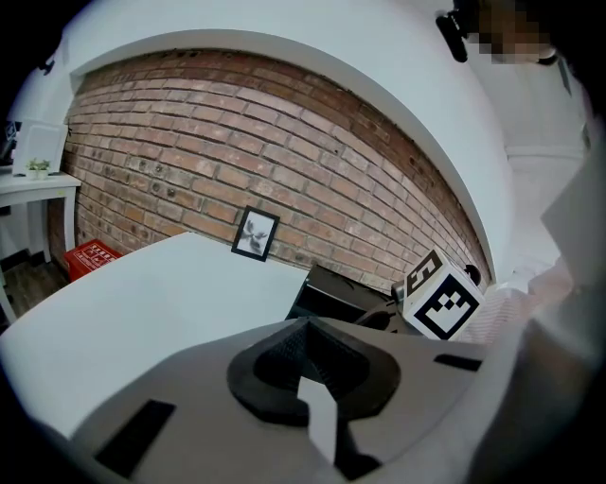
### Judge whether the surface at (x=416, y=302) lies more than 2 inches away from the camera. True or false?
true

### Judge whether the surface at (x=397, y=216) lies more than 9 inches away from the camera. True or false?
true

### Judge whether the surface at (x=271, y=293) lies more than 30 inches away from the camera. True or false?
false

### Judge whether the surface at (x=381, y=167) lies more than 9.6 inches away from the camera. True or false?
true

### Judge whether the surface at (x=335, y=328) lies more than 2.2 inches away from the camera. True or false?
true

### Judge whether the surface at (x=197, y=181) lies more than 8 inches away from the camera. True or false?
true

